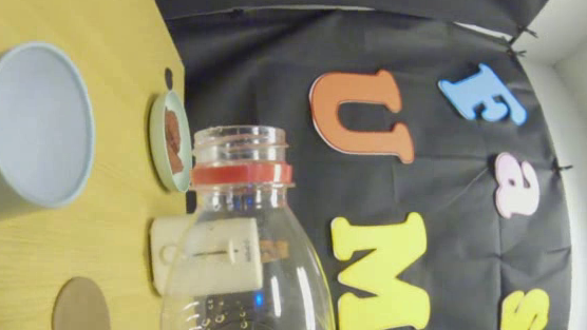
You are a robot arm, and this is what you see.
Seen from the camera, the round brown coaster @ (82, 326) lies at a depth of 0.237 m.
Seen from the camera, point (121, 297) lies at a depth of 0.330 m.
Seen from the camera, point (526, 161) lies at a depth of 1.110 m.
Seen from the camera, point (133, 124) lies at a depth of 0.532 m.
Seen from the camera, point (330, 192) lies at a depth of 0.876 m.
Seen from the camera, point (48, 231) lies at a depth of 0.242 m.
